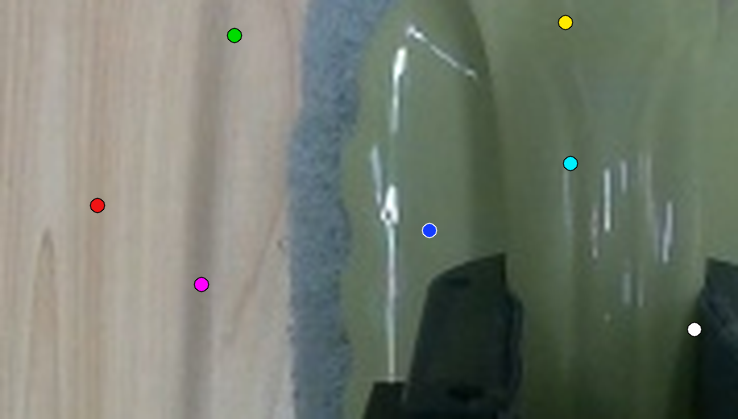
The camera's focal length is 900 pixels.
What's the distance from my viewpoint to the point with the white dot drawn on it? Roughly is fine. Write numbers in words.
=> nine centimetres
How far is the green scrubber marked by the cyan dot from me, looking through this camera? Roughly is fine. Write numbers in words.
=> nine centimetres
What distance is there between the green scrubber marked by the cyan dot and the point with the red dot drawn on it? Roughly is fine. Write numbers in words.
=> nineteen centimetres
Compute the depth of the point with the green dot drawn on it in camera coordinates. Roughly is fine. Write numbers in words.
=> twenty-four centimetres
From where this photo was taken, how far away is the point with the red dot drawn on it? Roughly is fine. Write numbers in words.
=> twenty-six centimetres
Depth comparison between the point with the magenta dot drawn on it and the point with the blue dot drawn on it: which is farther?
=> the point with the magenta dot drawn on it
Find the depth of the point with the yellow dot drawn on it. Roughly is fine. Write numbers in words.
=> ten centimetres
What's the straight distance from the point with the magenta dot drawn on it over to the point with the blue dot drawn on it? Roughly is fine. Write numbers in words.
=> fourteen centimetres
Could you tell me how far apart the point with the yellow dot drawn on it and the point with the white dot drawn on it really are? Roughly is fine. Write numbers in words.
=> four centimetres
